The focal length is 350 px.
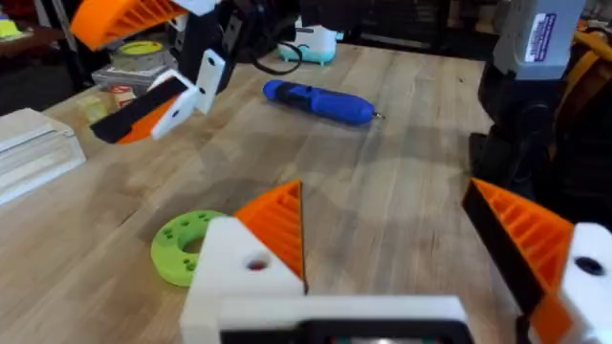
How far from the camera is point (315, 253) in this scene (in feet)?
1.194

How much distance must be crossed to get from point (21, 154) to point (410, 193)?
49.4 cm

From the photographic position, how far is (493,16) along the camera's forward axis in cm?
179.7

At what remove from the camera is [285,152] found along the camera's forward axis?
1.691 ft

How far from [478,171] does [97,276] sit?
0.461 metres

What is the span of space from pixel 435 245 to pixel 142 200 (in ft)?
1.134

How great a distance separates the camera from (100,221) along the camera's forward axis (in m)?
0.395

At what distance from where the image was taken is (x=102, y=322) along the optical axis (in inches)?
11.79

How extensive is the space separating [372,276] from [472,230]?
140mm

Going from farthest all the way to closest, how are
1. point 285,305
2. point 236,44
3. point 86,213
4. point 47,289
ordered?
point 86,213, point 47,289, point 236,44, point 285,305

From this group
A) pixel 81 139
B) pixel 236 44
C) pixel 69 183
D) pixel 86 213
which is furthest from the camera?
pixel 81 139

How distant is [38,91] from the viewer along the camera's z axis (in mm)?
2660

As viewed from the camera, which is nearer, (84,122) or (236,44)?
(236,44)

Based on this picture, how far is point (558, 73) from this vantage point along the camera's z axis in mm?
354

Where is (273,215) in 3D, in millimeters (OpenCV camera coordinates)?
(-12, 15, 133)

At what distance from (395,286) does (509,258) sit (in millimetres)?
220

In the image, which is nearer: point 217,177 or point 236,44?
point 236,44

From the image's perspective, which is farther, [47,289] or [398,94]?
[398,94]

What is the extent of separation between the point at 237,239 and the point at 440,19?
1851mm

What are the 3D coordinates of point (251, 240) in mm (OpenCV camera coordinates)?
(-18, 22, 117)

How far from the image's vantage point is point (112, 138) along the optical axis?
28.0cm

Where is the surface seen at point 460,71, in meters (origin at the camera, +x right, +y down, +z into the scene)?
(0.358, -0.238, 0.794)

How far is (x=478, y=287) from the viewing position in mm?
336
